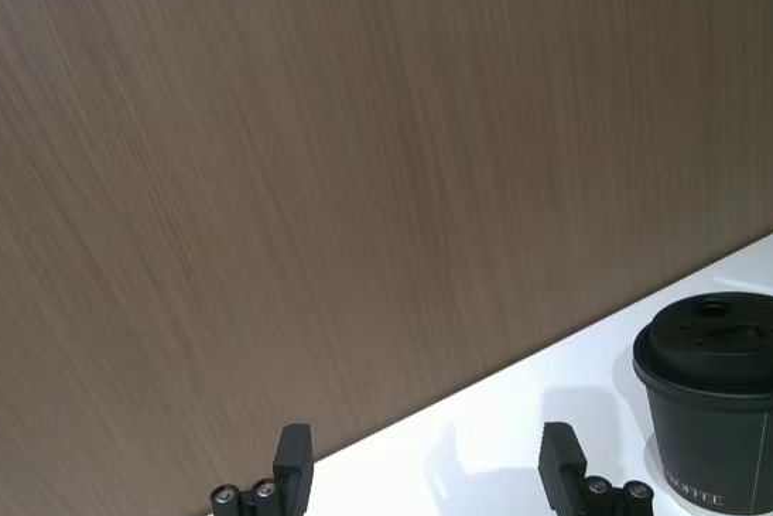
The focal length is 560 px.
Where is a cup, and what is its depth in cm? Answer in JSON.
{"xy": [736, 396], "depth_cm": 24.1}
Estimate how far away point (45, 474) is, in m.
0.353
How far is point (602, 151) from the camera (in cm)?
46.2
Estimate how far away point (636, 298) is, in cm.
53.5
